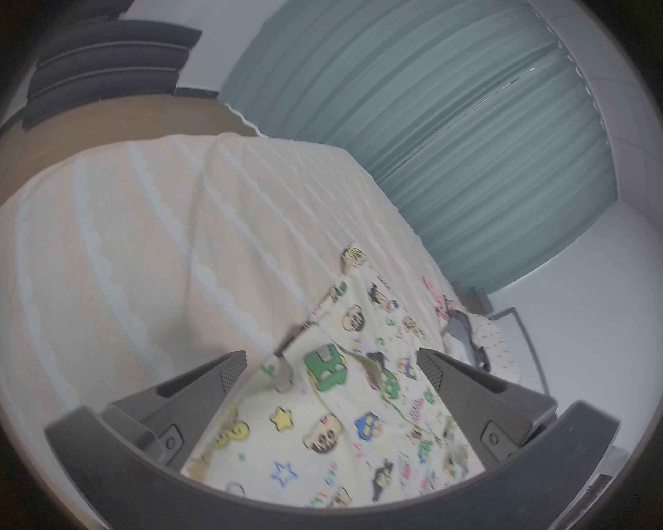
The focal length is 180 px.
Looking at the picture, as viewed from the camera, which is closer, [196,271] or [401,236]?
[196,271]

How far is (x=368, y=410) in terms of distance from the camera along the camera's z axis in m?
0.180

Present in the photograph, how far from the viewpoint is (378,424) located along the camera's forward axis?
180mm

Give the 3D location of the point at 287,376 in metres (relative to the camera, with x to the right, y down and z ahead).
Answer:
(-0.040, 0.104, 0.146)

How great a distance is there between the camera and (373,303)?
0.301 meters

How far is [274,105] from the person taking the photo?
1100 millimetres

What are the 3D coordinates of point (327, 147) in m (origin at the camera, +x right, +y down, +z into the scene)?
(-0.013, -0.547, 0.747)

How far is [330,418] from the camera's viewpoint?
14.9 cm

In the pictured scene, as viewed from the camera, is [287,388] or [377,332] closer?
[287,388]

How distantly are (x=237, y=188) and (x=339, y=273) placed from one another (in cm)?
20.5

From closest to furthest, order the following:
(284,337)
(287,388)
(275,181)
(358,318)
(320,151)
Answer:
1. (287,388)
2. (284,337)
3. (358,318)
4. (275,181)
5. (320,151)

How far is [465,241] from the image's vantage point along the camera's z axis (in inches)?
52.79

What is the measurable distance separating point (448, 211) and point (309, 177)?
1.326 metres

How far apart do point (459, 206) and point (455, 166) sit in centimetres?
32.4

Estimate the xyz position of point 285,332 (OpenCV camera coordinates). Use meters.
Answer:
(-0.047, 0.070, 0.174)

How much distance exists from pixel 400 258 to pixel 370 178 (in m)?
0.712

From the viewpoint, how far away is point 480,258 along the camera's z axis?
1.385 meters

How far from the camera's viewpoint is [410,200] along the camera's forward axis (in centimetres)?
129.6

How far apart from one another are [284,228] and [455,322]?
659 mm

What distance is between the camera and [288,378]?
0.479 feet

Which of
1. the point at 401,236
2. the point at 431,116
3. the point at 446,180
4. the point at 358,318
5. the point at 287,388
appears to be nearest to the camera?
the point at 287,388

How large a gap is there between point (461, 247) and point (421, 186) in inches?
26.55

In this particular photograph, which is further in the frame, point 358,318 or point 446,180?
point 446,180
